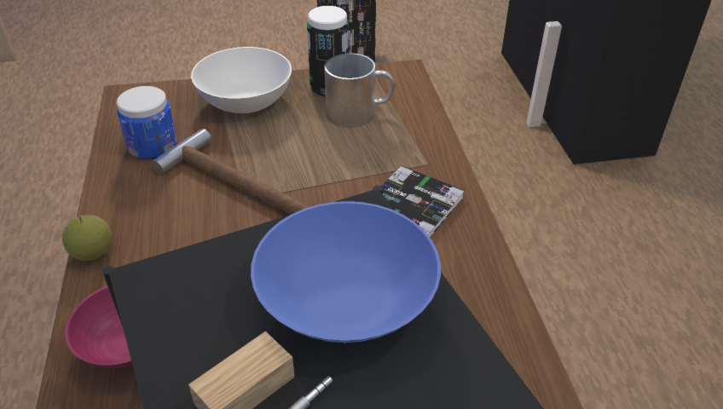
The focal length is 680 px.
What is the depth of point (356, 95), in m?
1.180
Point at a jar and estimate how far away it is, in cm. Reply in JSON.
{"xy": [146, 122], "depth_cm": 110.1}
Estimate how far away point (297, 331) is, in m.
0.581
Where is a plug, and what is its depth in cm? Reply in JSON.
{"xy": [311, 394], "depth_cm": 57.6}
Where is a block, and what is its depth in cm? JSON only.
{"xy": [245, 377], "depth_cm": 56.4}
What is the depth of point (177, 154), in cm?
112.8
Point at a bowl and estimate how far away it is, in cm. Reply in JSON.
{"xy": [242, 78], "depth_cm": 132.1}
